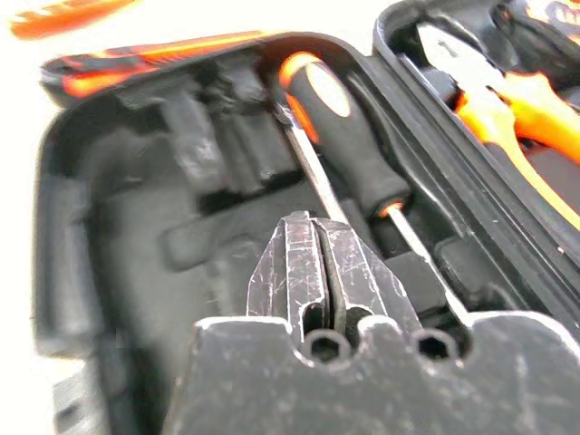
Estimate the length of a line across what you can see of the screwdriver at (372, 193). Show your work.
Real size ~ 1.7 cm
Opposite edges: (359, 204), (398, 175)
Size in pixels = sqrt((398 - 359)**2 + (204 - 175)**2) = 49 px
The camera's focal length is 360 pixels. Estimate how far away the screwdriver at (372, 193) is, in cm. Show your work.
Distance from the camera = focal length * real size / size in pixels = 360 * 1.7 / 49 = 12.5 cm
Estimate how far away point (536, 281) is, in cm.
9.7
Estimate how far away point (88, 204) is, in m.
0.138
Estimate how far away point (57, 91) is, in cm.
16.6
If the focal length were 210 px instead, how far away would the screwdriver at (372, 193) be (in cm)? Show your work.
Distance from the camera = focal length * real size / size in pixels = 210 * 1.7 / 49 = 7.3 cm
